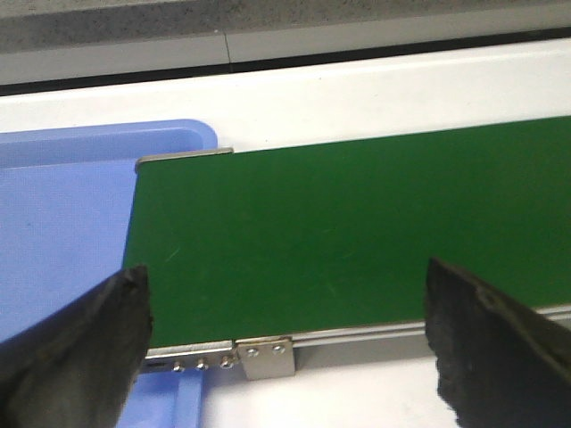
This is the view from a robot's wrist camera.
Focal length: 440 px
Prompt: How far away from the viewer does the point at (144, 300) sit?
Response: 10.0 cm

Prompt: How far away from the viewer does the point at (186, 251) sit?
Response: 29.5 cm

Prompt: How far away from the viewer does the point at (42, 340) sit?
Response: 7.2 cm

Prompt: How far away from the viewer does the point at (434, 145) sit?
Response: 33.6 cm

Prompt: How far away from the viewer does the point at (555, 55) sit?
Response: 49.1 cm

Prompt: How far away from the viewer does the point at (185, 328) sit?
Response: 26.2 cm

